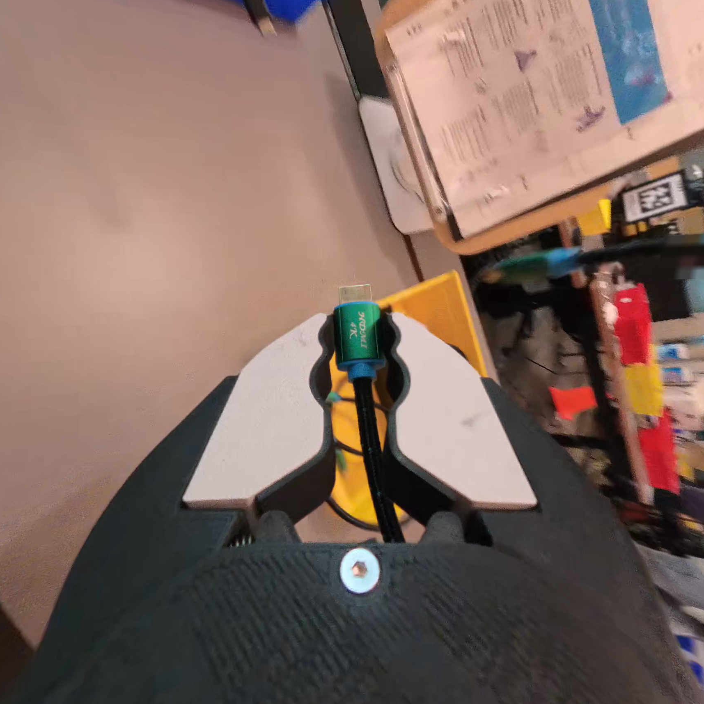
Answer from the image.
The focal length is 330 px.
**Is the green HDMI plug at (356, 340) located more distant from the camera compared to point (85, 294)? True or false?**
False

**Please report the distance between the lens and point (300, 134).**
43.7 cm, roughly.

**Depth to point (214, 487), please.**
I'd estimate 6.7 cm.

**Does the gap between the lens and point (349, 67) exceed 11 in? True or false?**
True

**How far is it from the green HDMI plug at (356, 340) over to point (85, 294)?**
About 26.3 cm, straight-line.

